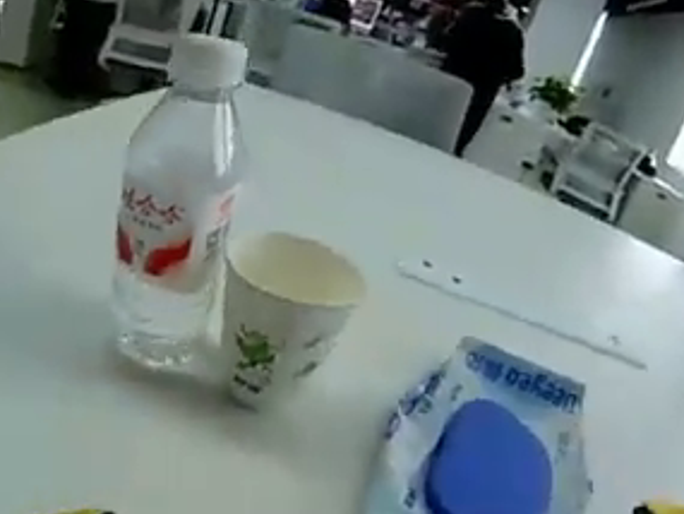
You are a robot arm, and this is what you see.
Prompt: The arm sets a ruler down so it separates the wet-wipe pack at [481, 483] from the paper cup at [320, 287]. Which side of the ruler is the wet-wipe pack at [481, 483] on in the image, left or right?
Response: right

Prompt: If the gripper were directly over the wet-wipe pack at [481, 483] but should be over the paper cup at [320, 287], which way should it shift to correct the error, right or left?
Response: left

